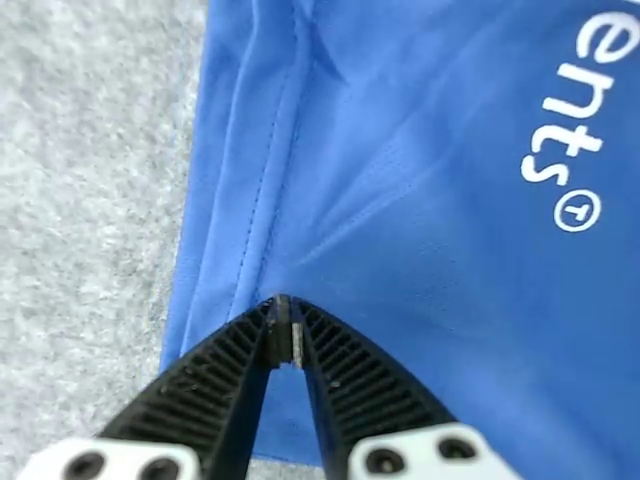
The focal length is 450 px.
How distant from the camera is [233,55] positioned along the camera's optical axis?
4.50 inches

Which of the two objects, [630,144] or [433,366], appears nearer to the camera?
[630,144]

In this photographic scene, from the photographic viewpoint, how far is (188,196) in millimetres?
128

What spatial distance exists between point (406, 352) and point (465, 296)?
0.082ft

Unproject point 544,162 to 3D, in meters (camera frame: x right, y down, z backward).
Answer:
(0.063, -0.019, -0.122)

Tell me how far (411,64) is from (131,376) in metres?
0.13

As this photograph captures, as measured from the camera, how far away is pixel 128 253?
13.4cm

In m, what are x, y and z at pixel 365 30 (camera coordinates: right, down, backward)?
(0.014, -0.050, -0.112)

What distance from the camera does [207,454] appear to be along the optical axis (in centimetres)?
7.6

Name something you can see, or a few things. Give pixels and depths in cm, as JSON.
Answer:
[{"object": "blue shirt", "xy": [400, 261], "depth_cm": 13.2}]

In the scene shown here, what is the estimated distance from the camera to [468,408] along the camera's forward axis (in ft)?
0.47

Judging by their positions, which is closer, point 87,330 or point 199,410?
point 199,410

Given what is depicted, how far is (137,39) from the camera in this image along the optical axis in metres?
0.12

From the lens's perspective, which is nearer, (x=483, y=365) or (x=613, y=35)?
(x=613, y=35)

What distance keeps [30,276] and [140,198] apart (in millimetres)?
43

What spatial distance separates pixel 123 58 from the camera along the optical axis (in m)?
0.12

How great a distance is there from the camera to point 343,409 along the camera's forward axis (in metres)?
0.09

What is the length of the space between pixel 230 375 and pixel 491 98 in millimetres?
92
